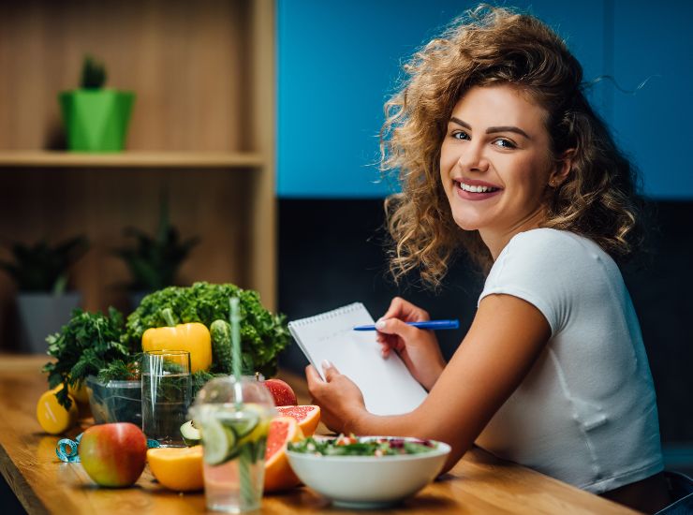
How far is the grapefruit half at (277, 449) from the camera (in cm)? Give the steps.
Opposite edges: (285, 417), (281, 491)
Actual size ≈ 8.9 cm
Apparent size = √((285 - 281)² + (491 - 417)²) = 74 px
Focal length ≈ 1060 px
Depth = focal length × actual size / apparent size = 1060 × 8.9 / 74 = 127.5 cm
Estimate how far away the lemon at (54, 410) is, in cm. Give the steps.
Opposite edges: (58, 385), (58, 435)
Actual size ≈ 8.1 cm
Apparent size = 435 - 385 = 50 px
Depth = focal length × actual size / apparent size = 1060 × 8.1 / 50 = 171.7 cm
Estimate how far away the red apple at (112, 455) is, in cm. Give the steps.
Opposite edges: (78, 455), (146, 455)
Actual size ≈ 8.4 cm
Apparent size = 146 - 78 = 68 px
Depth = focal length × actual size / apparent size = 1060 × 8.4 / 68 = 130.9 cm
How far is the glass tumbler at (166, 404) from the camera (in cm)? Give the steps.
Opposite edges: (166, 350), (166, 446)
Actual size ≈ 13.6 cm
Apparent size = 446 - 350 = 96 px
Depth = focal length × actual size / apparent size = 1060 × 13.6 / 96 = 150.2 cm
